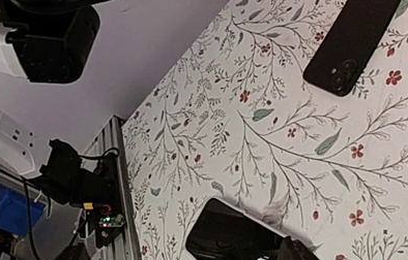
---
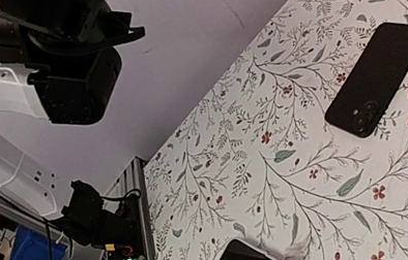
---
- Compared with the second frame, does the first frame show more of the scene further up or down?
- down
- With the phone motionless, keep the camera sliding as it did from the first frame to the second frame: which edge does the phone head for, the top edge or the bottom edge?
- the bottom edge
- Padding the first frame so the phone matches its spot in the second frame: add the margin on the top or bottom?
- top
